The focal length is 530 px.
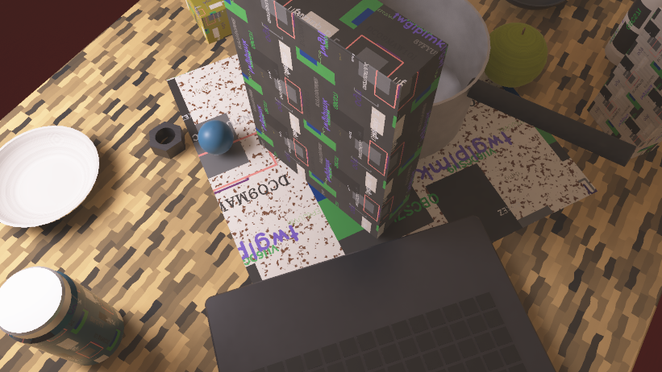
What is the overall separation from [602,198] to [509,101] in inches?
7.47

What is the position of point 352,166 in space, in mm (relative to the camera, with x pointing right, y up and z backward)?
(21, 19, -510)

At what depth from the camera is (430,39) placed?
0.380 metres

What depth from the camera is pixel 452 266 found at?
1.887ft

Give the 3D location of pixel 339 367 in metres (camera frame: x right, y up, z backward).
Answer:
(0.009, -0.181, -0.527)

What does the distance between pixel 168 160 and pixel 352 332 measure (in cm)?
31.1

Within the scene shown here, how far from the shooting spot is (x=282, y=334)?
1.786 ft

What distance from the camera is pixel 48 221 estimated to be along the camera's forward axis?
1.929 feet

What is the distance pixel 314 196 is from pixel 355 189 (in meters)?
0.095

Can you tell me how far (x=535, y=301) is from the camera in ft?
1.865

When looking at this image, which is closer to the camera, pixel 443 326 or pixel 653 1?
pixel 443 326

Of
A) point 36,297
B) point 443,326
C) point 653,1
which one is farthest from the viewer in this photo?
point 653,1

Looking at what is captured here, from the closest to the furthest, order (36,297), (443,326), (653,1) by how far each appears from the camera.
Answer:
1. (36,297)
2. (443,326)
3. (653,1)

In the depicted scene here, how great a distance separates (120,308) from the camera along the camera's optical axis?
1.876ft

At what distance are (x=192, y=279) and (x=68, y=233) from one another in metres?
0.161

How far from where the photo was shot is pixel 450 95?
2.272 feet

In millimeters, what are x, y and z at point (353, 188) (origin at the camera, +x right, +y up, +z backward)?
(24, -2, -547)

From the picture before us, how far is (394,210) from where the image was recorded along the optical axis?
22.97 inches

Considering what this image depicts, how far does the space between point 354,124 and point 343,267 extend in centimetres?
19.2

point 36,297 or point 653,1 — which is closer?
point 36,297

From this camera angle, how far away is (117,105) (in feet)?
2.290

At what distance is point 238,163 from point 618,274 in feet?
1.492
